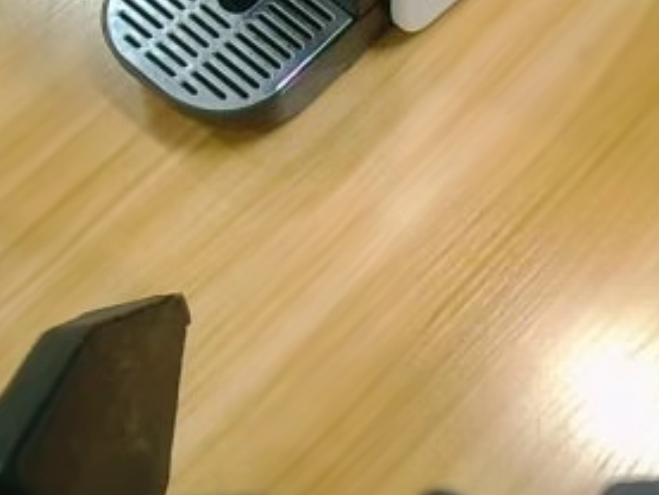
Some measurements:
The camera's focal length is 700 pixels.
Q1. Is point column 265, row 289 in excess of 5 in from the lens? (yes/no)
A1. yes

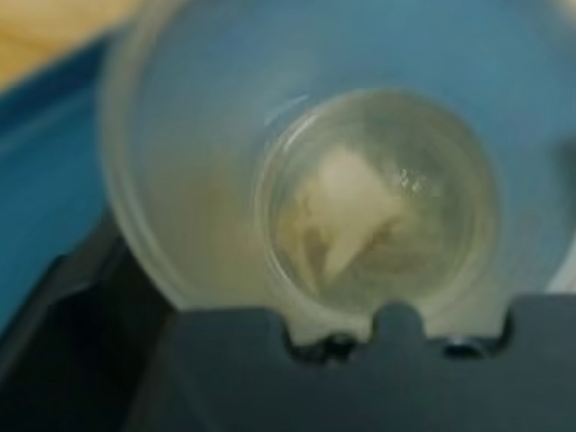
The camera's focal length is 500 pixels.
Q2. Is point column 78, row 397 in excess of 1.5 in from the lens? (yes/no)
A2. yes

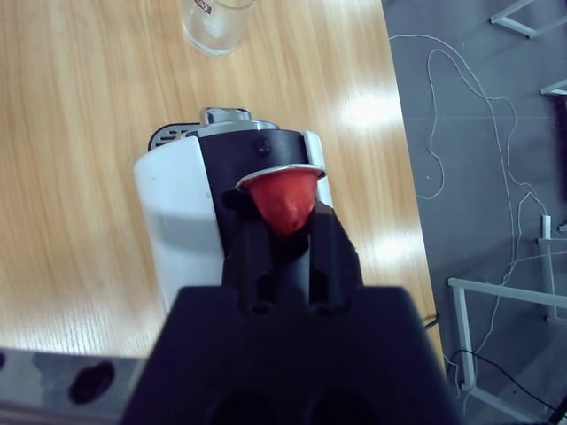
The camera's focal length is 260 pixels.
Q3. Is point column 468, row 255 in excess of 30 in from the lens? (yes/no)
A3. yes

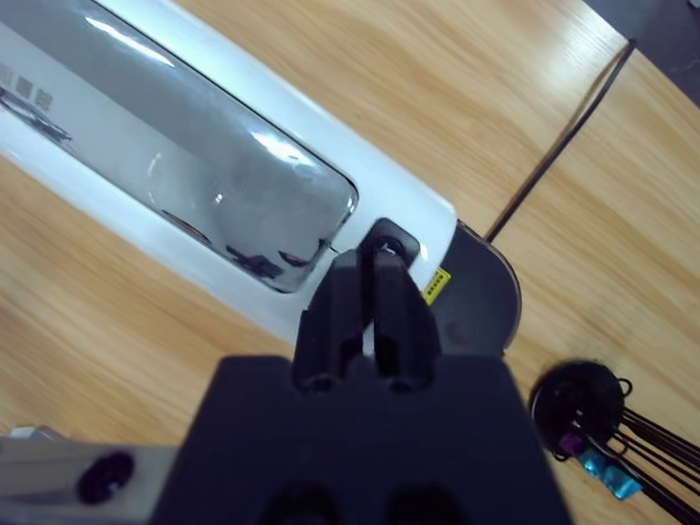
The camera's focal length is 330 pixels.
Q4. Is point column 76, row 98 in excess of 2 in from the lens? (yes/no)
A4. yes

